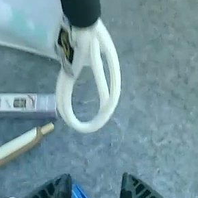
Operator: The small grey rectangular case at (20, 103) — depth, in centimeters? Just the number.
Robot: 25.9
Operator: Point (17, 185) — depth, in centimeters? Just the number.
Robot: 24.1
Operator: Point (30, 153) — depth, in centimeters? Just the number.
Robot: 25.4
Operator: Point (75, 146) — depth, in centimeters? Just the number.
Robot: 25.9
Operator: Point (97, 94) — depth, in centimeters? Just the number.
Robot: 28.4
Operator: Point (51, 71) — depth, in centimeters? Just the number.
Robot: 29.2
